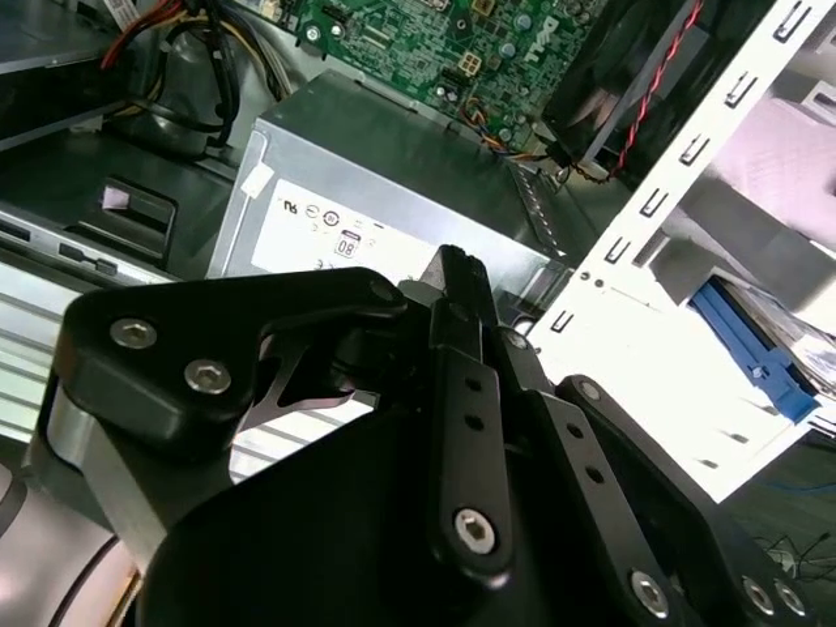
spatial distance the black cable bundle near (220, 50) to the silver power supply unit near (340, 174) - 16.6 cm
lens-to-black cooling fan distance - 17.7 cm
